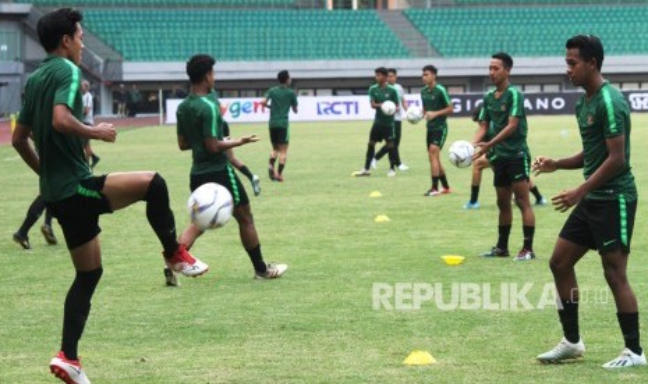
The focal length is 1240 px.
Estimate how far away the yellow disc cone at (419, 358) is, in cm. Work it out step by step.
Edges: (402, 361), (437, 361)
Actual size ≈ 21.6 cm
Size in pixels = 437 - 402 = 35 px
Depth = focal length * actual size / size in pixels = 1240 * 21.6 / 35 = 765.3 cm
